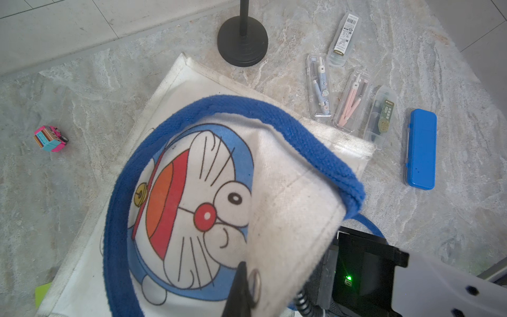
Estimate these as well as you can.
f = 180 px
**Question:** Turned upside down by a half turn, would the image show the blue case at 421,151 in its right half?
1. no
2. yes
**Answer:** 1. no

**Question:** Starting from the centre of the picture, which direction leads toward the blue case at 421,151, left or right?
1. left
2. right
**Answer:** 2. right

